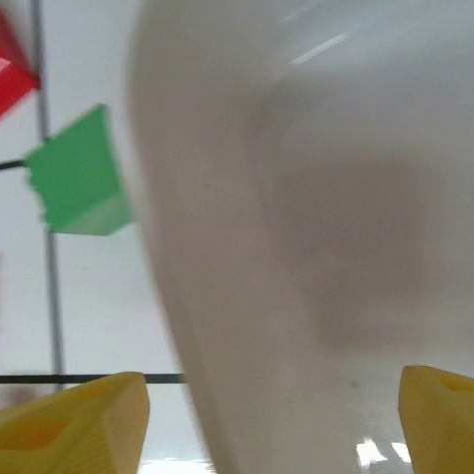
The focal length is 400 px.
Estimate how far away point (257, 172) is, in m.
0.153
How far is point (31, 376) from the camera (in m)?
0.180
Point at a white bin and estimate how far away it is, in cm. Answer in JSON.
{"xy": [344, 200], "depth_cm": 14.5}
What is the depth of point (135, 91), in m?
0.168
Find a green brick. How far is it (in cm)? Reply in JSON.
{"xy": [78, 185], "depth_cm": 13.7}
